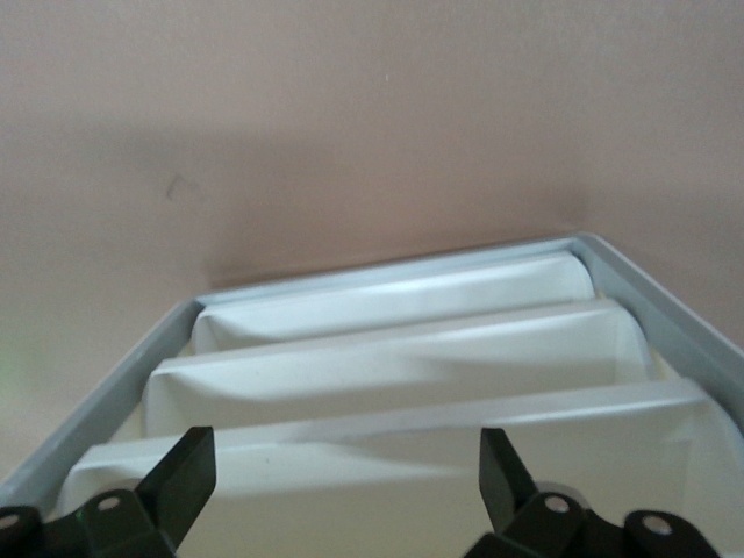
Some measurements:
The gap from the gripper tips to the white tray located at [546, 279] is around 17.6 centimeters.
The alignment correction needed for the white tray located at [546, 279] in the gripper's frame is 11.6 centimeters right and 5.5 centimeters up.
